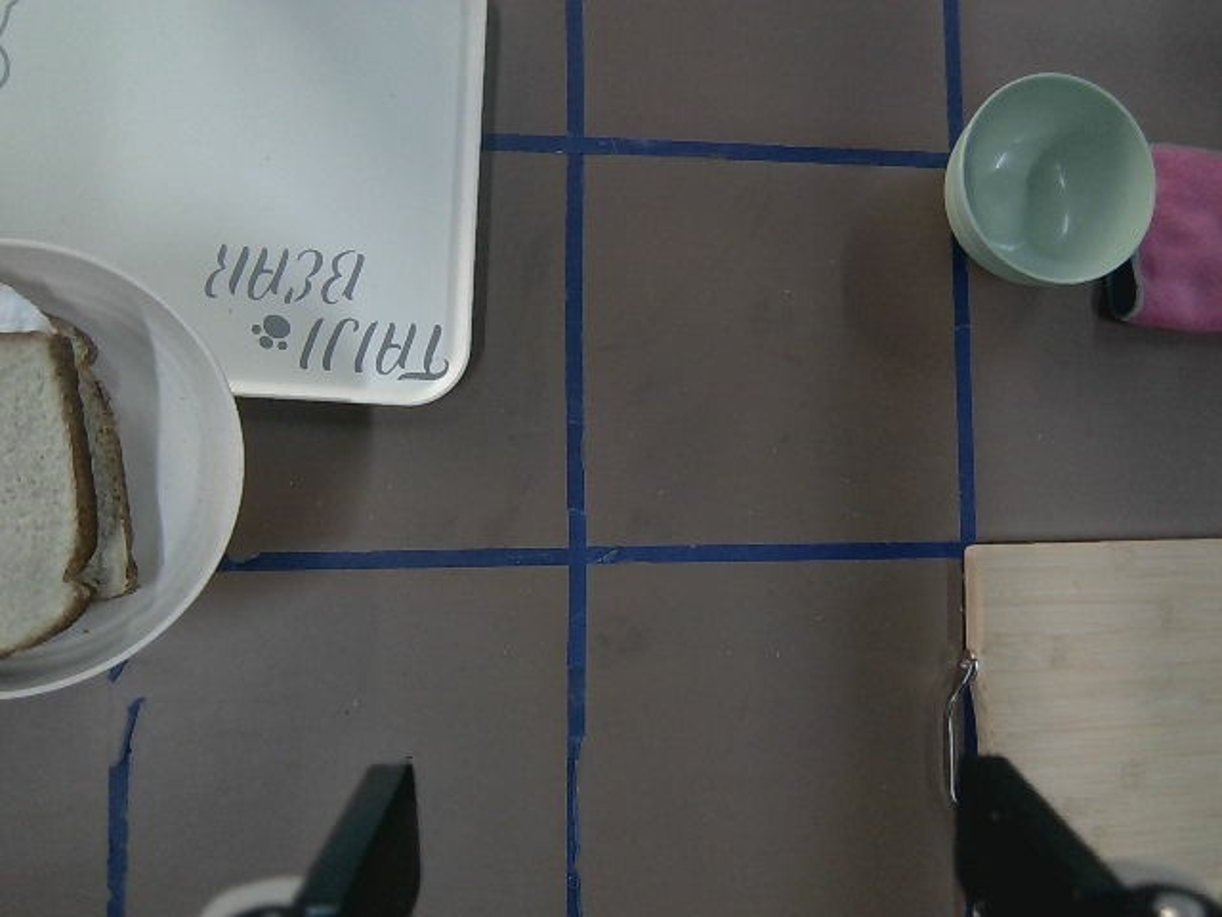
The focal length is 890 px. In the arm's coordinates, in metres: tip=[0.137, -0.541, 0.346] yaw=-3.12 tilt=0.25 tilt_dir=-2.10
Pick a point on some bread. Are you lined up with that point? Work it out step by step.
Bread: at (48, 507)
Spot straight below the gripper: (560, 625)
Offset right in the picture ≈ -0.244 m
Offset up in the picture ≈ 0.068 m
Picture right, in the arm's axes = (cos(yaw), sin(yaw)) = (cos(-3.12), sin(-3.12)) = (-1.000, -0.022)
Picture up, in the arm's axes = (-sin(yaw), cos(yaw)) = (0.022, -1.000)
Move = offset right · picture right + offset up · picture up = -0.244 · (-1.000, -0.022) + 0.068 · (0.022, -1.000) = (0.245, -0.063) m
Goal = tip + move = (0.137, -0.541) + (0.245, -0.063) = (0.382, -0.604) m
Length of the move = √(0.245² + (-0.063)²) = 0.253 m
Lined up (within 0.02 m)? 0.253 ≥ 0.02, so no
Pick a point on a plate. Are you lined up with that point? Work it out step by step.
Plate: at (172, 400)
Spot straight below the gripper: (560, 625)
Offset right in the picture ≈ -0.193 m
Offset up in the picture ≈ 0.121 m
Picture right, in the arm's axes = (cos(yaw), sin(yaw)) = (cos(-3.12), sin(-3.12)) = (-1.000, -0.022)
Picture up, in the arm's axes = (-sin(yaw), cos(yaw)) = (0.022, -1.000)
Move = offset right · picture right + offset up · picture up = -0.193 · (-1.000, -0.022) + 0.121 · (0.022, -1.000) = (0.196, -0.117) m
Goal = tip + move = (0.137, -0.541) + (0.196, -0.117) = (0.333, -0.658) m
Length of the move = √(0.196² + (-0.117)²) = 0.228 m
Lined up (within 0.02 m)? 0.228 ≥ 0.02, so no
